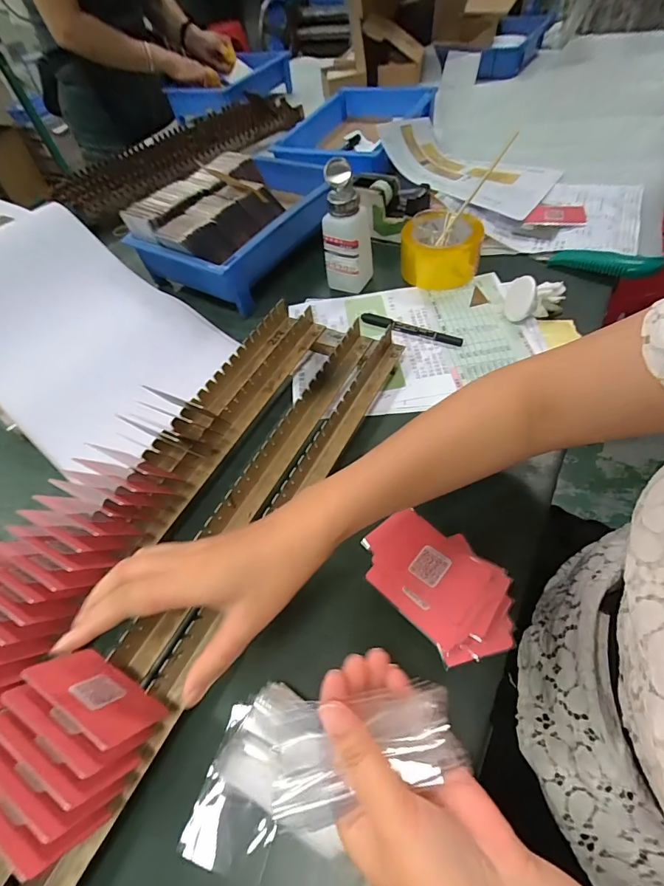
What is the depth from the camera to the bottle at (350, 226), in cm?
55.9
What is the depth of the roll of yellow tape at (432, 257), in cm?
58.5
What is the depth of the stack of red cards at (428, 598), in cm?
34.9
